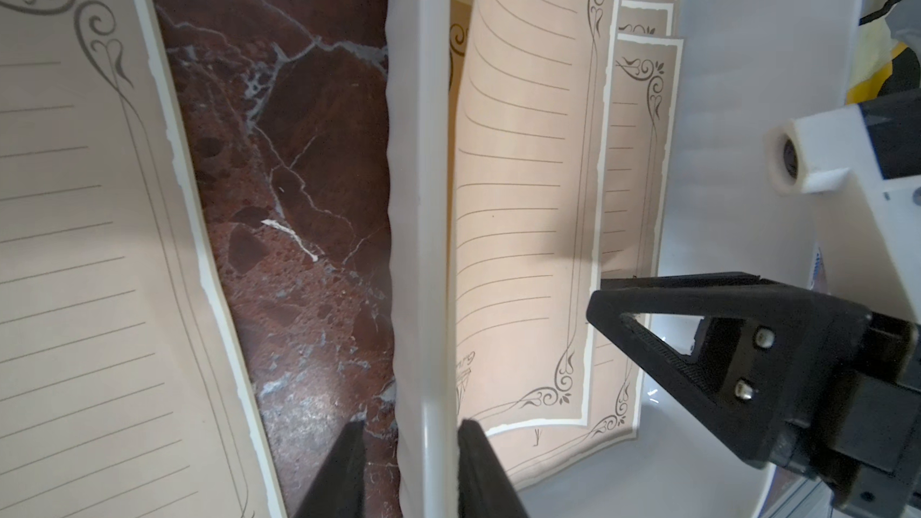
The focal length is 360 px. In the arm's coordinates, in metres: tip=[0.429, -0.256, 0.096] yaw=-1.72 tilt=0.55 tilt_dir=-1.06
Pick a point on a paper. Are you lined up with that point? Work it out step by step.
Paper: pixel (82, 432)
Where the gripper would land: (335, 328)
Gap right in the picture ≈ -0.093 m
Gap up in the picture ≈ -0.021 m
Picture right, in the arm's axes = (cos(yaw), sin(yaw)) = (cos(-1.72), sin(-1.72)) = (-0.149, -0.989)
Picture up, in the arm's axes = (-sin(yaw), cos(yaw)) = (0.989, -0.149)
Move = gap right × picture right + gap up × picture up = -0.093 × (-0.149, -0.989) + (-0.021) × (0.989, -0.149) = (-0.007, 0.095) m
Goal = tip + move = (0.429, -0.256) + (-0.007, 0.095) = (0.422, -0.161) m
Length of the move = √((-0.007)² + 0.095²) = 0.095 m
Lined up (within 0.02 m)? 0.095 ≥ 0.02, so no
